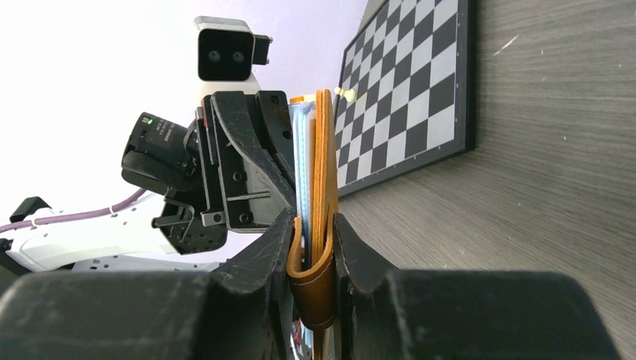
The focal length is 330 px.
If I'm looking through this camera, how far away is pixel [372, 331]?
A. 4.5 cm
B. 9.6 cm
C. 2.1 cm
A
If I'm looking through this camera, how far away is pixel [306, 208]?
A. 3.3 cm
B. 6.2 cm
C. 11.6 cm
C
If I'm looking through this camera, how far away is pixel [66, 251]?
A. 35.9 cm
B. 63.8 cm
A
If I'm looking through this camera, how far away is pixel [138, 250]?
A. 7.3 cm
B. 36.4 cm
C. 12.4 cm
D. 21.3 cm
B
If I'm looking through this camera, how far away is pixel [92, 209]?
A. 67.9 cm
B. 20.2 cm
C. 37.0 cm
C
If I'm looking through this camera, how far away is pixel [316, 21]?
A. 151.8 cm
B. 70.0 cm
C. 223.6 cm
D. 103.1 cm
B
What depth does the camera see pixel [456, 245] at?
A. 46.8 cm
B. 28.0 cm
B
